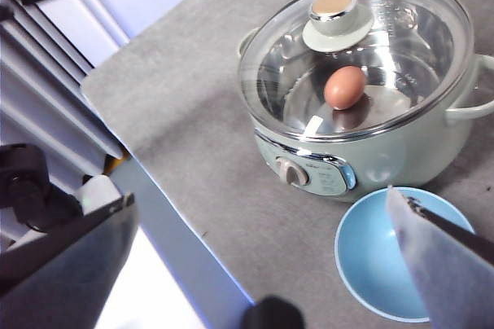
to reach the brown egg seen at [345, 87] do the jaws go right?
Yes
The brown egg seen at [345, 87]: still ahead of the fingertips after they advance 8 inches in the direction they face?
Yes
